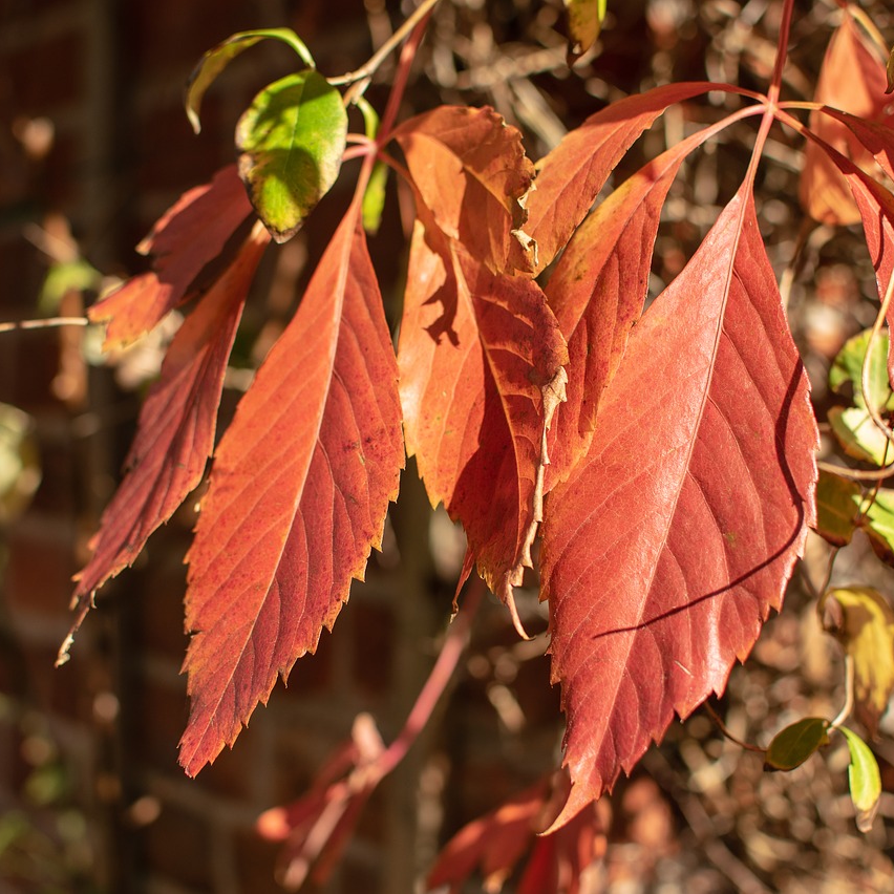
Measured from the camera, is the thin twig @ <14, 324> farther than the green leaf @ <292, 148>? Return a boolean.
true
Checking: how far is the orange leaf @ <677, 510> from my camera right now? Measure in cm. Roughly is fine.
21 centimeters
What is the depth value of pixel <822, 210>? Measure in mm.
270 millimeters
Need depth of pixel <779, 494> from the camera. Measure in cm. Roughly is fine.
21 centimeters
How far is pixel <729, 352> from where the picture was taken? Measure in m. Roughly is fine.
0.21 meters
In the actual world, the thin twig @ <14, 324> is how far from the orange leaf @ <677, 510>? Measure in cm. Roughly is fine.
15 centimeters
